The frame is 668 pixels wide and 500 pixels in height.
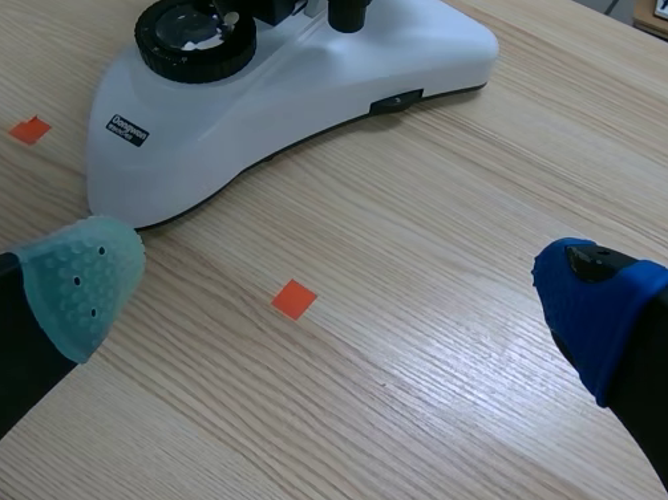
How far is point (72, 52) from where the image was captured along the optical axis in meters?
0.396

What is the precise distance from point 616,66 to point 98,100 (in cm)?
40.2

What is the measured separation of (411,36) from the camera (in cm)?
34.3

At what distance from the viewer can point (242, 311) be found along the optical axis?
30.4 centimetres

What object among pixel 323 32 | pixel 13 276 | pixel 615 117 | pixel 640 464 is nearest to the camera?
pixel 13 276

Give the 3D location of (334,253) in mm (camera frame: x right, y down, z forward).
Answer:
(0, 2, 324)

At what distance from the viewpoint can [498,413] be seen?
28.1 cm

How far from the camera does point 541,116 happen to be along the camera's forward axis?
0.390 metres

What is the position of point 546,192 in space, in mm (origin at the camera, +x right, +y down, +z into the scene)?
(150, -40, 355)

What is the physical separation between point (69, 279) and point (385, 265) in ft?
0.781

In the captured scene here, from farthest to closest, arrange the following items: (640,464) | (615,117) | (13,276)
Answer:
(615,117), (640,464), (13,276)

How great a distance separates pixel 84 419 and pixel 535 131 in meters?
0.348

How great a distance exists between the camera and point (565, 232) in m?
0.340

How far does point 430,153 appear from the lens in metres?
0.367

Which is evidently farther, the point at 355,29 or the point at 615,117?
the point at 615,117

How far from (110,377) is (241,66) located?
0.180 meters

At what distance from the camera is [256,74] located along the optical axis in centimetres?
29.1

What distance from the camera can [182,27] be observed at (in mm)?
287

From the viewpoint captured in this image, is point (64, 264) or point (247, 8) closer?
point (64, 264)

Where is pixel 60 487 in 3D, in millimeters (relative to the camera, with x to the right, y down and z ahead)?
(-130, 113, 257)

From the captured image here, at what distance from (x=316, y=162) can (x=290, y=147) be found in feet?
0.069

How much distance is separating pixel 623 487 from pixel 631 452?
0.020 meters
